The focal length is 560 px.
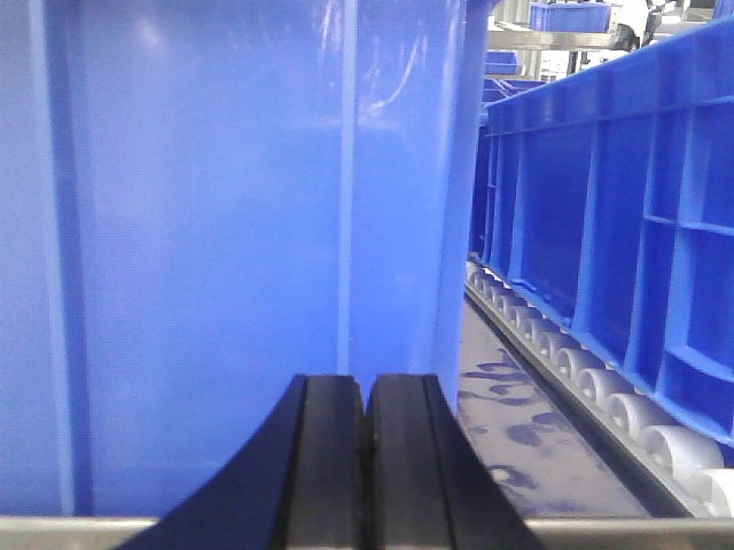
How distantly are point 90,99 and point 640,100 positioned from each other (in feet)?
0.813

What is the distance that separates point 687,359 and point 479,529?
0.218 m

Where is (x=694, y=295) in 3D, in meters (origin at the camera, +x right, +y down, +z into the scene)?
(0.148, 0.020, 0.248)

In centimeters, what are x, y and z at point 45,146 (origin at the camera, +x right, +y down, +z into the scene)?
(-8.7, -2.9, 16.1)

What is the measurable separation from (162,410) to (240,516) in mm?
137

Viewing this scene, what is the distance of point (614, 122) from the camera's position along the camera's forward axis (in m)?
0.311

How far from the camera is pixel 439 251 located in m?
0.190

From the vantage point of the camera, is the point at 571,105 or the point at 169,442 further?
the point at 571,105

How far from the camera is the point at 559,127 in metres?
0.389

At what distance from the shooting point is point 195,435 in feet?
0.654

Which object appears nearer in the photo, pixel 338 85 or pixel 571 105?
pixel 338 85

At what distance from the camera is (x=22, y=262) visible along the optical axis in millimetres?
173

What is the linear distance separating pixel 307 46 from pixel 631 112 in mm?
198

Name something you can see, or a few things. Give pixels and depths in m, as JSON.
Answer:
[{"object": "roller track", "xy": [596, 384], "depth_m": 0.304}]

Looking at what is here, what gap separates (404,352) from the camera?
0.198m

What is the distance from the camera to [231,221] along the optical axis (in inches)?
6.90

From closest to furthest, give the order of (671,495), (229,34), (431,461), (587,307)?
(431,461) < (229,34) < (671,495) < (587,307)

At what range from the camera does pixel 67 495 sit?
0.190m
